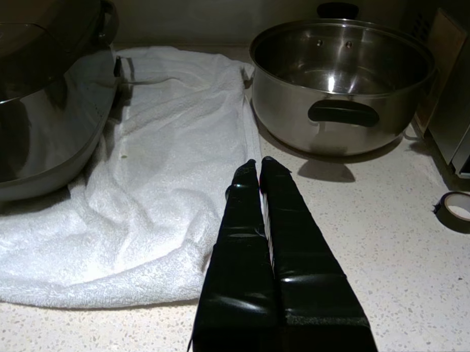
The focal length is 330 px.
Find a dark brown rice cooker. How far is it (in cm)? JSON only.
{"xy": [1, 92], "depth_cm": 29.1}
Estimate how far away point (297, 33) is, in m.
0.548
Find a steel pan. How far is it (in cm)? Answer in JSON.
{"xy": [342, 81], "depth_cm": 56.2}
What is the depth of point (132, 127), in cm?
51.0
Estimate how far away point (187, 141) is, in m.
0.494
